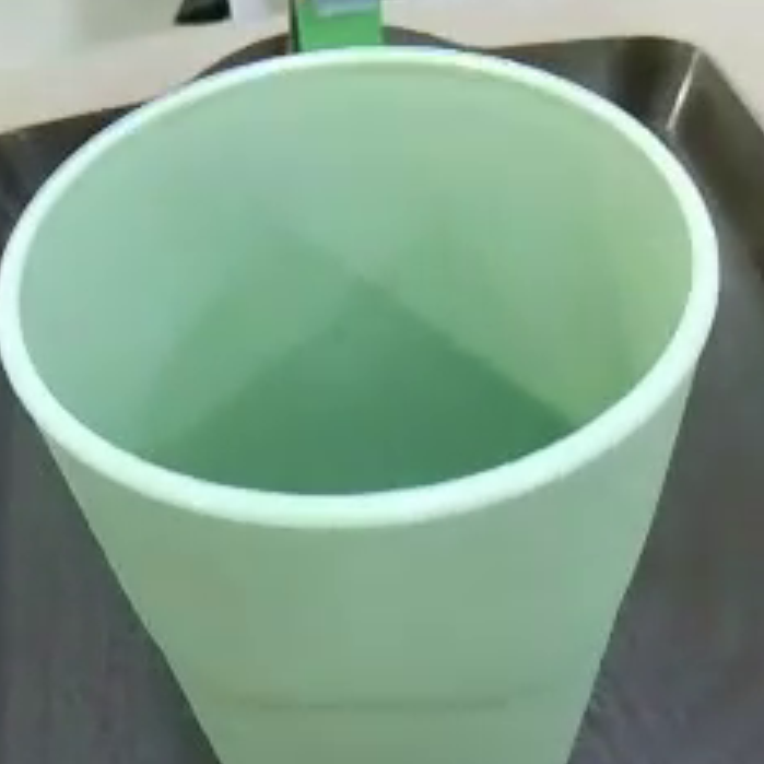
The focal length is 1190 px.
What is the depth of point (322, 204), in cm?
18.2
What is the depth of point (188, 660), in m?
0.16
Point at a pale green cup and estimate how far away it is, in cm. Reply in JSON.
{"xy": [359, 313], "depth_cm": 19.8}
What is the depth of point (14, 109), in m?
0.49
